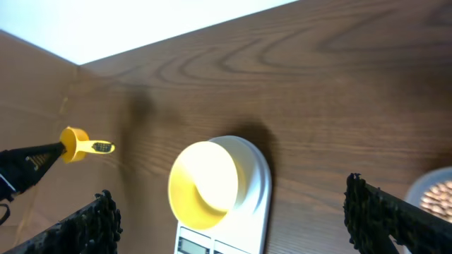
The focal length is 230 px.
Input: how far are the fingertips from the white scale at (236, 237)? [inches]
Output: 10.5
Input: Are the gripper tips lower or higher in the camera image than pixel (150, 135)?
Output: lower
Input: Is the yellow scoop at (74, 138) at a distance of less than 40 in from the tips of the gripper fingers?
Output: yep
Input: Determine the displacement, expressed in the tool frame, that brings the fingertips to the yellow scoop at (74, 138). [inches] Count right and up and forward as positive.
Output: -10.9, -4.9, 11.8
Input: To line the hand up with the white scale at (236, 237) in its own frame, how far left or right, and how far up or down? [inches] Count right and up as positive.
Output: 0.7, -8.3
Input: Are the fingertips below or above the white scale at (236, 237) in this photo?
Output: above
